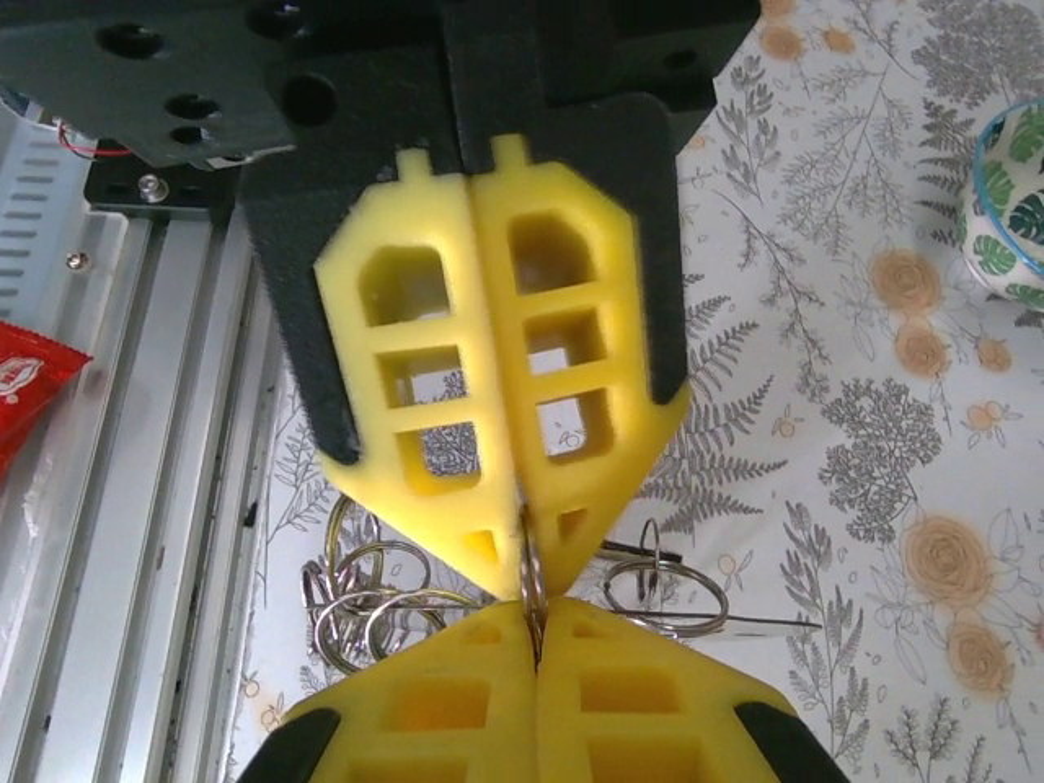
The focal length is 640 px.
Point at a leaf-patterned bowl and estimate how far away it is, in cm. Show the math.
Position in the image: (984, 224)
Edge pixels: (1000, 115), (1000, 294)
Apparent span = 294 - 115 = 179 px
Physical span: about 8.9 cm
Depth = focal length * physical span / apparent span = 640 * 8.9 / 179 = 31.8 cm
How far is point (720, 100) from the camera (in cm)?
37.8
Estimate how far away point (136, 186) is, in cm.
31.6
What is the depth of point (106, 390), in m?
0.29
